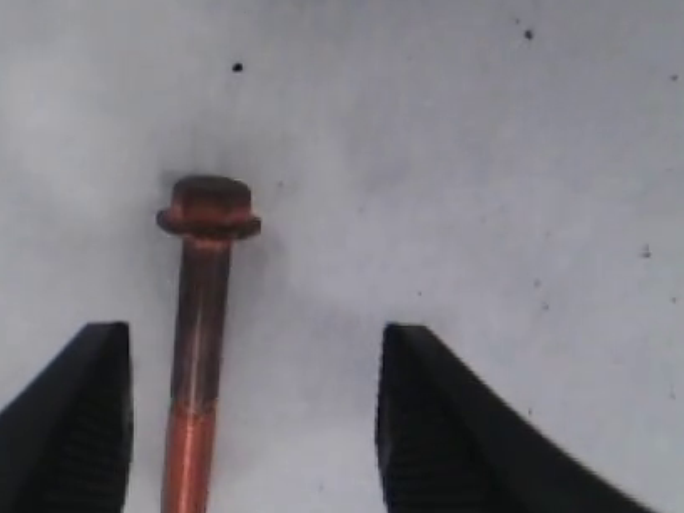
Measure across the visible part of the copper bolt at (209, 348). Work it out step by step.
Physical size: about 6.3 cm
Edge pixels: (208, 176), (211, 468)
Apparent size = sqrt((211 - 208)^2 + (468 - 176)^2) = 292 px
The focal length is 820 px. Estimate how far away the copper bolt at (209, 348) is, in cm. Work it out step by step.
Depth = focal length * physical size / apparent size = 820 * 6.3 / 292 = 17.7 cm
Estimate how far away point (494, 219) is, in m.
0.172
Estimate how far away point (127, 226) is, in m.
0.176
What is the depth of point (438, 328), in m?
0.174
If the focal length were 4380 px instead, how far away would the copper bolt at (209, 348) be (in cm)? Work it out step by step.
Depth = focal length * physical size / apparent size = 4380 * 6.3 / 292 = 94.5 cm
